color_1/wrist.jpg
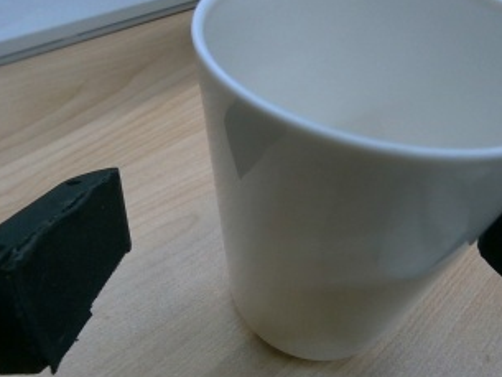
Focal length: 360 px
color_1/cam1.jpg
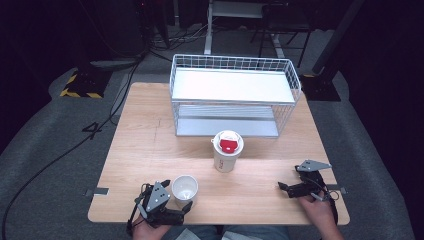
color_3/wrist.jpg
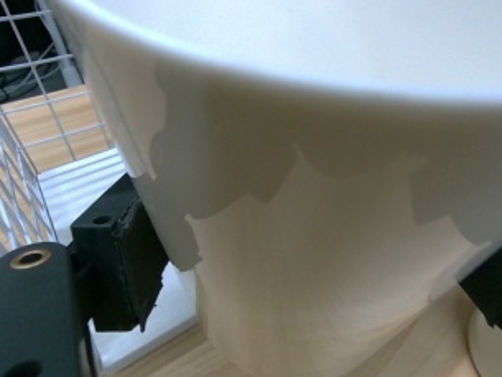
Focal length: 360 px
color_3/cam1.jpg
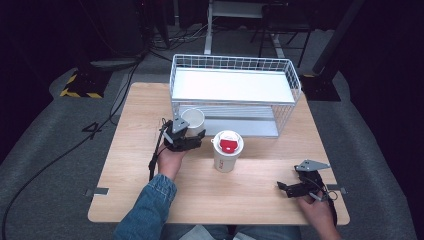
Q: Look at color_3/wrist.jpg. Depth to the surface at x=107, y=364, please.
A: Roughly 16.4 centimetres
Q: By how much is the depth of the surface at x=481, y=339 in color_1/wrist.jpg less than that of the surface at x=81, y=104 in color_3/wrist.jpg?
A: 21.9 centimetres
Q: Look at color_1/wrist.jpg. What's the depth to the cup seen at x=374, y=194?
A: Roughly 5.5 centimetres
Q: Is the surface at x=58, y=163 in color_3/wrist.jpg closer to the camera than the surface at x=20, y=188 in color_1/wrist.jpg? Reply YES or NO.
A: NO
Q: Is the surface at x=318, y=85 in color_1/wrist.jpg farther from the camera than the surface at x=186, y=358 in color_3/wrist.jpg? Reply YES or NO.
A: NO
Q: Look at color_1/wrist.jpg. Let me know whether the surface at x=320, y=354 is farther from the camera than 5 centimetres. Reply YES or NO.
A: YES
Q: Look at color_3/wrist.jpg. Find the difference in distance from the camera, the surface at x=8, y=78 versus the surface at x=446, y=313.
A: Roughly 156.3 centimetres
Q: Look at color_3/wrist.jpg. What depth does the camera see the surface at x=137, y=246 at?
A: Roughly 8.0 centimetres
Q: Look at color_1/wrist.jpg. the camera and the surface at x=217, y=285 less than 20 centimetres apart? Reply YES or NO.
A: YES
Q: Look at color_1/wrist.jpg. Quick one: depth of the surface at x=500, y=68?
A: Roughly 8.0 centimetres
